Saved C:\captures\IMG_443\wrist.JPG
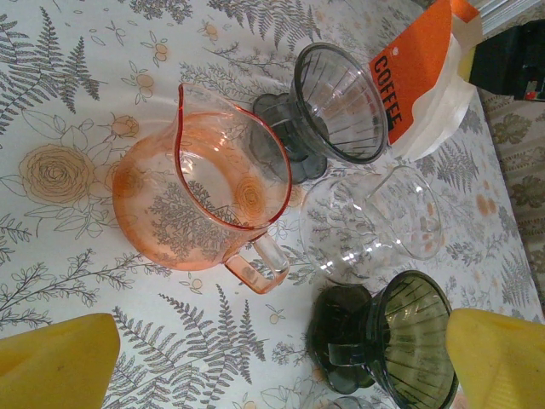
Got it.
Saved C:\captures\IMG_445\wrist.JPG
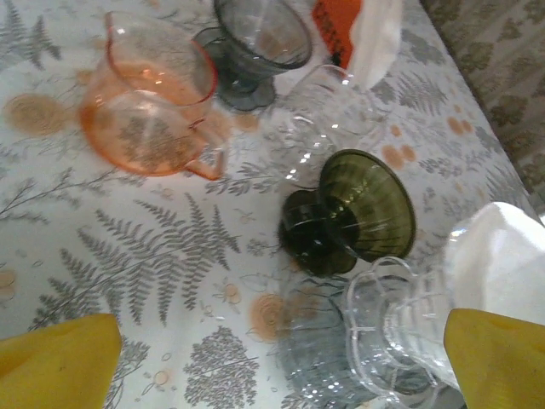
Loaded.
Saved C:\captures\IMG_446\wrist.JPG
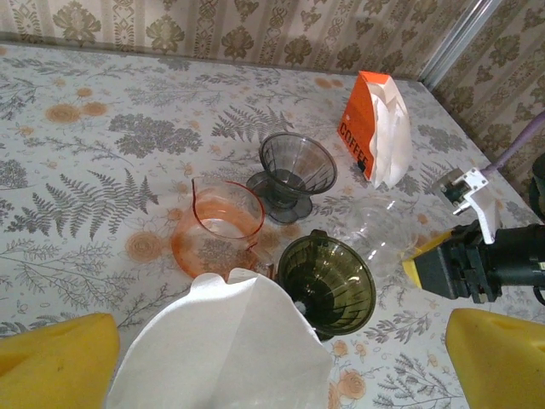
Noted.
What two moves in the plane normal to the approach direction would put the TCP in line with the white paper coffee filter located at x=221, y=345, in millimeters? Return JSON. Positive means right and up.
{"right_mm": -33, "up_mm": -86}
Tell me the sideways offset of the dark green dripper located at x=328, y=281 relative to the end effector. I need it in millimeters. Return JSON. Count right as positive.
{"right_mm": 59}
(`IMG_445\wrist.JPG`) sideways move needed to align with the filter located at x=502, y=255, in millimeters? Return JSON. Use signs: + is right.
{"right_mm": 98}
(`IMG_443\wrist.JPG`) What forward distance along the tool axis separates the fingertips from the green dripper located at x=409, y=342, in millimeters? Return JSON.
{"value_mm": 142}
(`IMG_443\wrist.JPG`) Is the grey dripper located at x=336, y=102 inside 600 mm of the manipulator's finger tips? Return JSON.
{"value": true}
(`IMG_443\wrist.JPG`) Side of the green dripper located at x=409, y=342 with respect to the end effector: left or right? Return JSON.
{"value": "right"}
